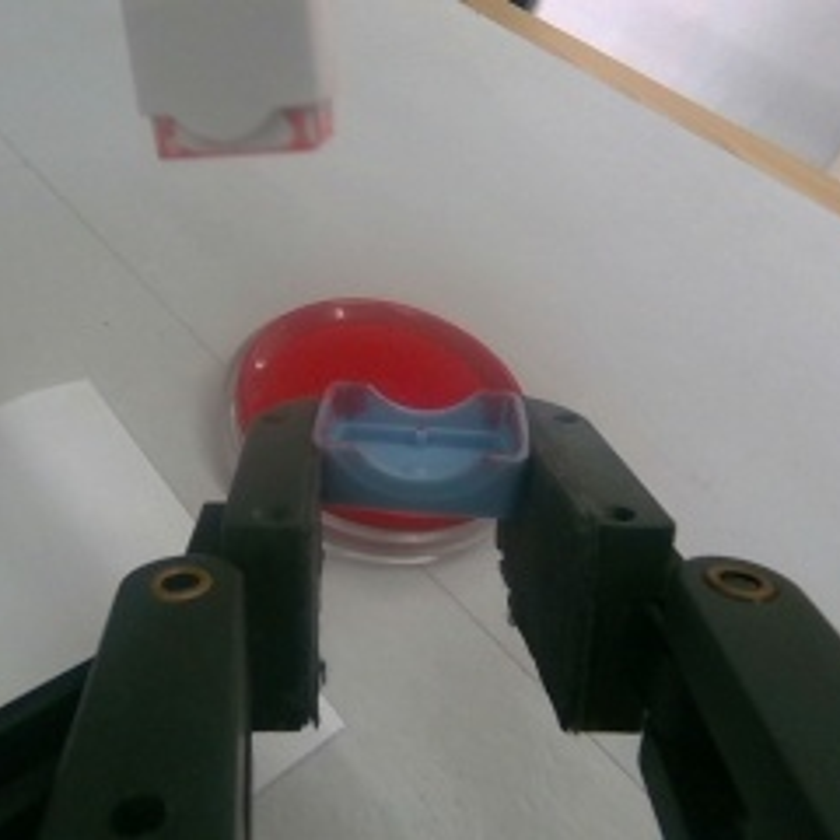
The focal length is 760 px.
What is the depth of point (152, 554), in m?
0.166
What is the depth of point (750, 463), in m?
0.223
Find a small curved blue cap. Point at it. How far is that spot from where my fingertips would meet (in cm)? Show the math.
Where the fingertips would meet: pixel (405, 463), depth ~ 11.2 cm
Small curved blue cap: pixel (411, 463), depth ~ 7.9 cm
Ahead = object depth - fingertip depth = 7.9 - 11.2 = -3.3 cm
Right of the fingertips ~ -0.2 cm
Down from the fingertips ~ -0.2 cm
Distance = sqrt(ahead**2 + right**2 + down**2) = sqrt((-3.3)**2 + (-0.2)**2 + (-0.2)**2) = 3.3 cm
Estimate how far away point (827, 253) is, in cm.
31.9
